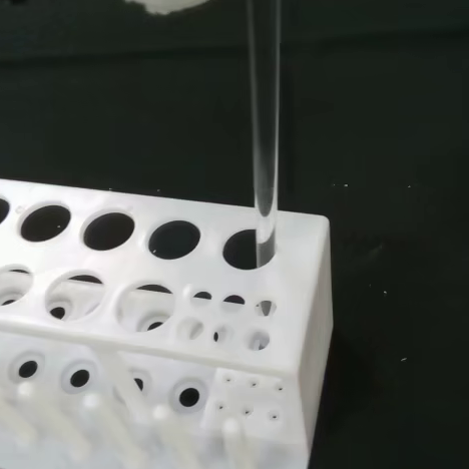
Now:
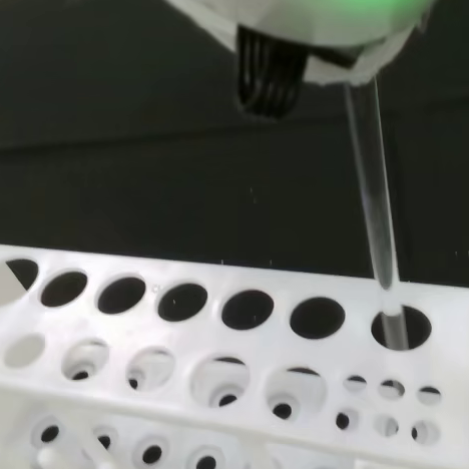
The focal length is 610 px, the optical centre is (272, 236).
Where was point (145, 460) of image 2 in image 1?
[21, 374]
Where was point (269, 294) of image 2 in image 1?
[131, 217]
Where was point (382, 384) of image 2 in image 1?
[226, 299]
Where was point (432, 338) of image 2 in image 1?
[276, 257]
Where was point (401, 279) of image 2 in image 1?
[279, 208]
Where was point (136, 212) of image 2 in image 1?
[25, 136]
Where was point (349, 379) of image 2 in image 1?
[196, 295]
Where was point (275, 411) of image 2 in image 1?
[149, 327]
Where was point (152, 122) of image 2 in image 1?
[47, 42]
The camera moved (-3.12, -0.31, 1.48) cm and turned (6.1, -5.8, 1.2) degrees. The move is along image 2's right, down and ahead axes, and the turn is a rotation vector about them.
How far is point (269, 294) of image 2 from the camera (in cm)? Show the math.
Same point in image 1: (131, 217)
Lens distortion: small
Corrected for the turn = (131, 217) rotated by (-6.1, 5.8, -1.2) degrees = (195, 284)
Disparity in x = 195 - 269 = -74 px
Pixels from centre = 195 - 272 = -77 px
Depth = (focal length * move right - pixels from centre * move ahead) / disparity = (610 * (-3.12) - (-77) * 1.48) / (-74) = (-1903.2 - (-113.96)) / (-74) = -1789.24 / (-74) = 24.2 cm
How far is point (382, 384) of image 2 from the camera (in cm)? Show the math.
Same point in image 1: (226, 299)
Lens distortion: small
Corrected for the turn = (226, 299) rotated by (-6.1, 5.8, -1.2) degrees = (290, 366)
Disparity in x = 290 - 382 = -92 px
Pixels from centre = 290 - 272 = 18 px
Depth = (focal length * move right - pixels from centre * move ahead) / disparity = (610 * (-3.12) - 18 * 1.48) / (-92) = (-1903.2 - 26.64) / (-92) = -1929.84 / (-92) = 21.0 cm
